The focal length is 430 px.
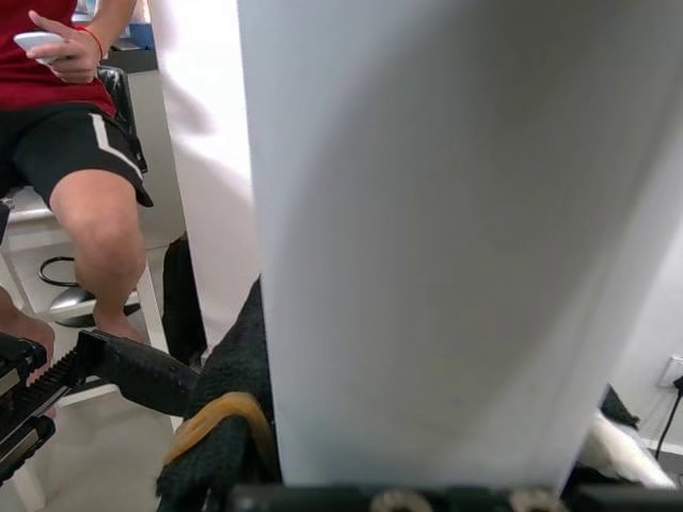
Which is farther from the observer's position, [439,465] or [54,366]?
[54,366]

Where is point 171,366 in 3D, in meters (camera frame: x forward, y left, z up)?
(0.180, 0.072, -0.047)

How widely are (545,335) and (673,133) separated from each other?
0.028 meters

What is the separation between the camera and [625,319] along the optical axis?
0.198 feet

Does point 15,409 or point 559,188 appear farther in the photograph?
point 15,409

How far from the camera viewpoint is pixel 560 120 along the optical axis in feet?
0.149

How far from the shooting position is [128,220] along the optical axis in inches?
29.83

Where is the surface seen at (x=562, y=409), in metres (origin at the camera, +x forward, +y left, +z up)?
(0.063, -0.032, -0.023)

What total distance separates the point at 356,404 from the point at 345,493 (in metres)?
0.012

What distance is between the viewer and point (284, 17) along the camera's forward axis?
0.148 ft

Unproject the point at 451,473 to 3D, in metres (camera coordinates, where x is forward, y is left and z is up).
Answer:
(0.066, -0.017, -0.034)

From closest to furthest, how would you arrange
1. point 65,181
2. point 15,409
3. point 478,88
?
1. point 478,88
2. point 15,409
3. point 65,181

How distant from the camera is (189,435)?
0.064 metres

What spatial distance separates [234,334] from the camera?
0.074 meters

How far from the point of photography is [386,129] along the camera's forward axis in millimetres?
46

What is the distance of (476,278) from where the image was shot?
5.3 cm

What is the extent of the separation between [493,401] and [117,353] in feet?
0.529

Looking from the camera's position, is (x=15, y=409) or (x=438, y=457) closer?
(x=438, y=457)

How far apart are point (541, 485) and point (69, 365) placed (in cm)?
17.3

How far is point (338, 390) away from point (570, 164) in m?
0.042

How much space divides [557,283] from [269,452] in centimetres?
5.0

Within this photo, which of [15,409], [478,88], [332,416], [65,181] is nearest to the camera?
[478,88]

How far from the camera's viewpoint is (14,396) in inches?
6.59
